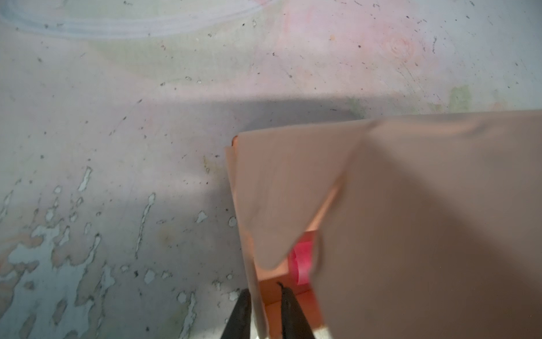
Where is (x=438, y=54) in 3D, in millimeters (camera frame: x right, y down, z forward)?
(207, -133, 254)

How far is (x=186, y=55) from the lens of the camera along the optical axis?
0.17 metres

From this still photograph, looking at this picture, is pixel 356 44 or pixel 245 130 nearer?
pixel 245 130

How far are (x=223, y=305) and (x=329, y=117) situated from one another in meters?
0.17

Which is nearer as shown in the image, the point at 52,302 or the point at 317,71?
the point at 52,302

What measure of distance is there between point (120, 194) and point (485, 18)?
0.50 meters

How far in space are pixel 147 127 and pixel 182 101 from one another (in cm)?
3.4

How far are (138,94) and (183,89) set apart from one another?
1.36 inches

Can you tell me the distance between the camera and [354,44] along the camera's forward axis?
0.23 metres

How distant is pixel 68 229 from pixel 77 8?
0.551 feet

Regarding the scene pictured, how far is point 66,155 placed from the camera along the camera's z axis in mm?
134

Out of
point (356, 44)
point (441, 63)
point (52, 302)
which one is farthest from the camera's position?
point (441, 63)

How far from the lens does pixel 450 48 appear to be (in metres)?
0.26

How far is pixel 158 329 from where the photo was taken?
118 mm

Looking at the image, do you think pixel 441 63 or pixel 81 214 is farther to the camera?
pixel 441 63

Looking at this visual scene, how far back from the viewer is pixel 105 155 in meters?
0.14

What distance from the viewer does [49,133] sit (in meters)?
0.14

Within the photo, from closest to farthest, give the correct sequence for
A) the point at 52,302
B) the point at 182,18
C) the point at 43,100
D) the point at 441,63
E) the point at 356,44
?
the point at 52,302
the point at 43,100
the point at 182,18
the point at 356,44
the point at 441,63

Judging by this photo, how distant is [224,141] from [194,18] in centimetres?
11.7

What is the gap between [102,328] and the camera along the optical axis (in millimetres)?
113

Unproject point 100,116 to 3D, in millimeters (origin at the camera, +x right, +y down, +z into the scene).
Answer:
(-129, -37, 146)

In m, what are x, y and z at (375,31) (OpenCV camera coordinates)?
(0.121, -0.149, 0.238)

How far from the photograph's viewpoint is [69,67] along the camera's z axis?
0.492ft
